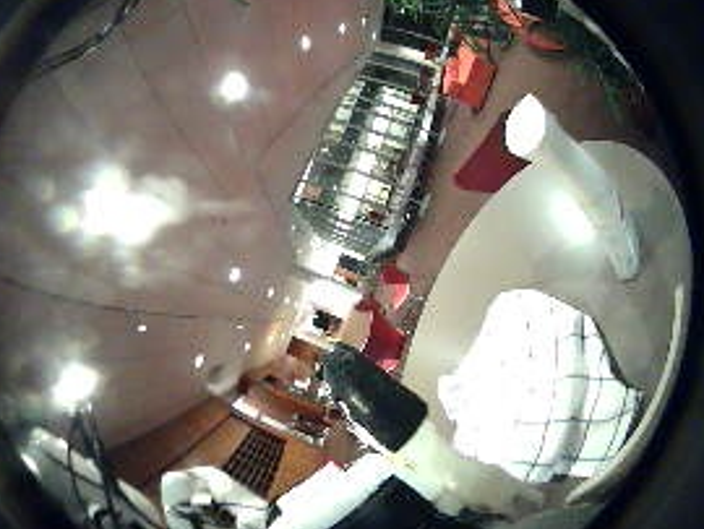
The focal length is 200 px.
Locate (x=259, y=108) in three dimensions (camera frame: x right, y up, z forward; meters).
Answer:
(-1.242, 2.231, 2.142)

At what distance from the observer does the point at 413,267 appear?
12.178 feet

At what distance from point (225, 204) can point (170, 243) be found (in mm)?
974

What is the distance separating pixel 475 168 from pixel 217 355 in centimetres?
479.3

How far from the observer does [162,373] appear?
1850 mm

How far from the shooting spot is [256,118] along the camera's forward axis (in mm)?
2208

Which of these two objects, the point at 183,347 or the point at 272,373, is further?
the point at 272,373

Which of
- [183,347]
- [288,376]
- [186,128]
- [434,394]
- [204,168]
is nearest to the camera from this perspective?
[434,394]

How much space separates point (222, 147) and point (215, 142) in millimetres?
154

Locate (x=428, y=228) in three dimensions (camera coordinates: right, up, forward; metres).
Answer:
(1.473, 0.694, 3.668)

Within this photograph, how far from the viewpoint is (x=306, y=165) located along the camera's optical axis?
4353 mm

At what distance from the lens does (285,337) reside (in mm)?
6301

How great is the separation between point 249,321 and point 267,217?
253.5 centimetres

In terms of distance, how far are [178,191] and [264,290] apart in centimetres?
340.2

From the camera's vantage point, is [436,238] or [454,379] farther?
[436,238]

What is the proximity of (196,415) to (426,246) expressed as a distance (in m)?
5.493

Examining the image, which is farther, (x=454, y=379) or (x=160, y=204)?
(x=160, y=204)

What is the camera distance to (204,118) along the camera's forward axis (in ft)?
4.722

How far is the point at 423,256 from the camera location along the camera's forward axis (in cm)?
335.1

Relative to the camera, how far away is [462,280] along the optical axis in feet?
1.993

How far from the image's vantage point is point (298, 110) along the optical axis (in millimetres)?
3054

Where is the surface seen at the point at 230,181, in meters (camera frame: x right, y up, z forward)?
(-1.649, 1.174, 2.314)

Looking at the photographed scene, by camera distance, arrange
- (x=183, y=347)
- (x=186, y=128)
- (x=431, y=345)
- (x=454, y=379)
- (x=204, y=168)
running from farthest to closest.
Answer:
(x=183, y=347) > (x=204, y=168) > (x=186, y=128) > (x=431, y=345) > (x=454, y=379)
